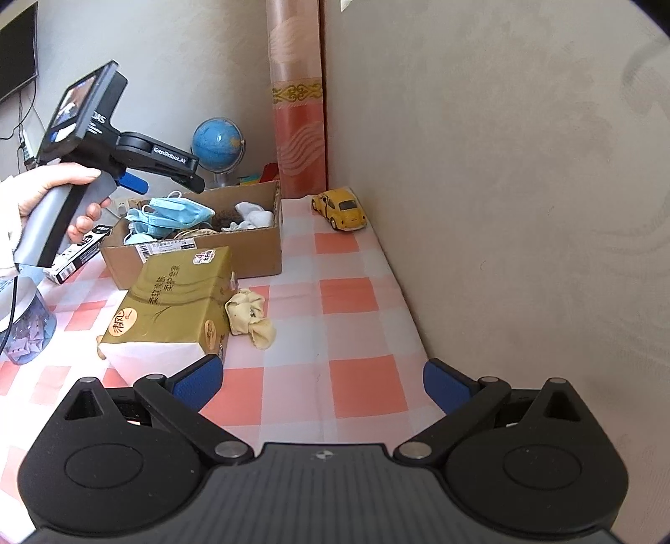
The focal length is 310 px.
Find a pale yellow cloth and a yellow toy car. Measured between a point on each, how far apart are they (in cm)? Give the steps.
Pale yellow cloth: pixel (247, 318), depth ≈ 27.1 cm
Yellow toy car: pixel (338, 204), depth ≈ 43.0 cm
Difference across the image ≈ 16.9 cm
Depth difference = 43.0 − 27.1 = 15.9 cm
Straight-line distance = √(difference across the image² + depth difference²) = √(16.9² + 15.9²) = 23.2 cm
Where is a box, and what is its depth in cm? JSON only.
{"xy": [256, 250], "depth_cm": 33.2}
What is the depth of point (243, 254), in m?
0.332
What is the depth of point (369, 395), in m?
0.229
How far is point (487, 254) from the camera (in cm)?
17.0
